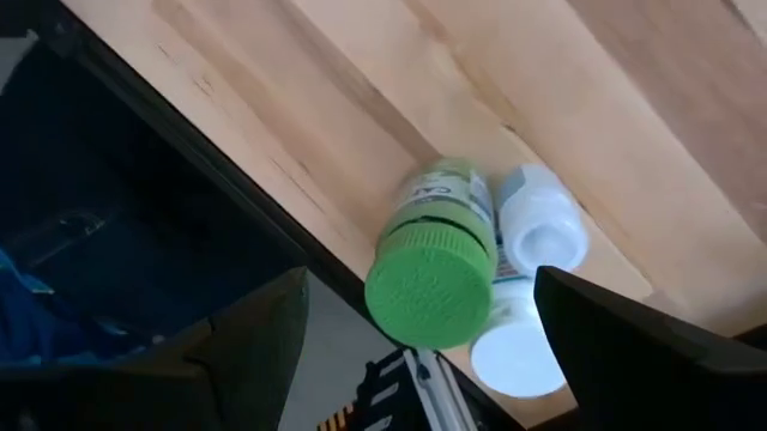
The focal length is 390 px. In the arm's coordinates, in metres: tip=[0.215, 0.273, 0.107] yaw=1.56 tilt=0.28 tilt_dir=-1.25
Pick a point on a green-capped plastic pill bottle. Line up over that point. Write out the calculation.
Green-capped plastic pill bottle: pixel (434, 266)
Spot straight below the gripper: (441, 244)
Gap right in the picture ≈ -0.002 m
Gap up in the picture ≈ -0.006 m
Picture right, in the arm's axes = (cos(yaw), sin(yaw)) = (cos(1.56), sin(1.56)) = (0.011, 1.000)
Picture up, in the arm's axes = (-sin(yaw), cos(yaw)) = (-1.000, 0.011)
Move = gap right · picture right + gap up · picture up = -0.002 · (0.011, 1.000) + (-0.006) · (-1.000, 0.011) = (0.006, -0.002) m
New position = tip + move = (0.215, 0.273) + (0.006, -0.002) = (0.221, 0.271) m
Distance to move = √(0.006² + (-0.002)²) = 0.006 m
Already lined up (within 0.02 m)? 0.006 < 0.02, so yes
